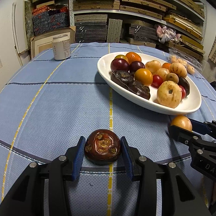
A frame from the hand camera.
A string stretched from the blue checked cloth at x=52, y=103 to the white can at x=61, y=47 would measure 0.228 metres.
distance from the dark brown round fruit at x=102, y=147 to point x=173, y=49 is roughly 0.516 metres
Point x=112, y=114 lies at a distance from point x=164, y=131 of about 0.089 metres.
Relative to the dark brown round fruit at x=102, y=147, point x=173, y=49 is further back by 0.252 metres.
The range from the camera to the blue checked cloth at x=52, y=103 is 0.166 metres.
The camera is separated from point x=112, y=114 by 0.157 metres.
